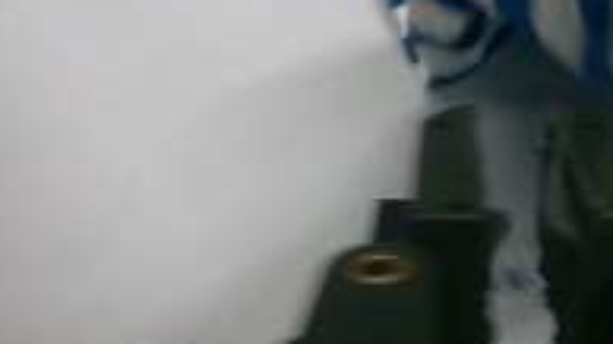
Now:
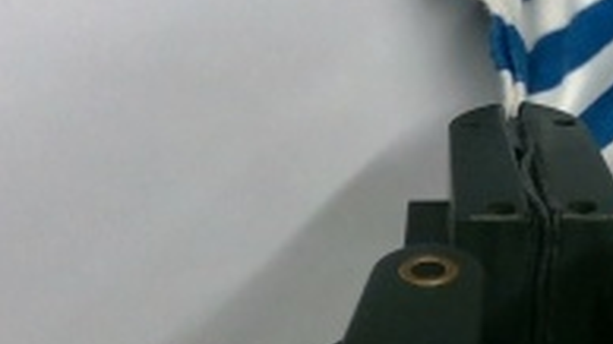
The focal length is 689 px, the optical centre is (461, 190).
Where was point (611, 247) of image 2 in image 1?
on the gripper
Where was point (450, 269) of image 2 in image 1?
on the gripper
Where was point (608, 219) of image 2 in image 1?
on the gripper
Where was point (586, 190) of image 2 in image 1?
on the gripper
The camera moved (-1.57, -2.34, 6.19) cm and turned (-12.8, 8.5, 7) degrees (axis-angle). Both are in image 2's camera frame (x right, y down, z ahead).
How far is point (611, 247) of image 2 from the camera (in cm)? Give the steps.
Match in image 1: it moves with the camera, so can't triangulate
Estimated depth ≈ 8.3 cm
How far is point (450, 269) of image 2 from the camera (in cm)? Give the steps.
Match in image 1: it moves with the camera, so can't triangulate
Estimated depth ≈ 7.8 cm
